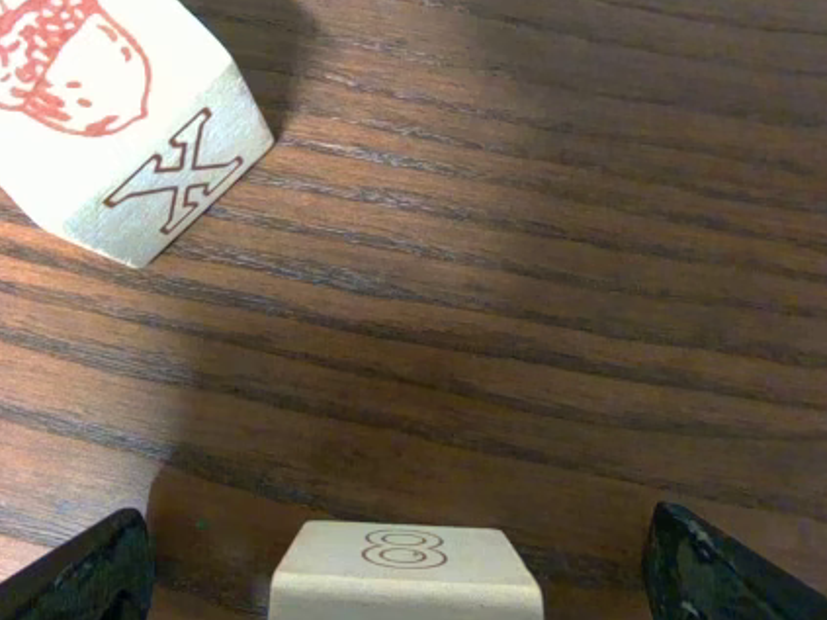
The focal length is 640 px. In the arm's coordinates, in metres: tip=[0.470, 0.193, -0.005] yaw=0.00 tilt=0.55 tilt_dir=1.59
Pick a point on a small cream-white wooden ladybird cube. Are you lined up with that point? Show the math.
Small cream-white wooden ladybird cube: at (405, 601)
Where the gripper would land: (383, 564)
Gap right in the picture ≈ 0.003 m
Gap up in the picture ≈ 0.002 m
Picture right, in the arm's axes = (cos(yaw), sin(yaw)) = (cos(0.00), sin(0.00)) = (1.000, 0.000)
Picture up, in the arm's axes = (-sin(yaw), cos(yaw)) = (0.000, 1.000)
Move = gap right × picture right + gap up × picture up = 0.003 × (1.000, 0.000) + 0.002 × (0.000, 1.000) = (0.003, 0.002) m
Target = tip + move = (0.470, 0.193) + (0.003, 0.002) = (0.473, 0.195) m
Distance to move = √(0.003² + 0.002²) = 0.004 m
Lined up (within 0.02 m)? 0.004 < 0.02, so yes
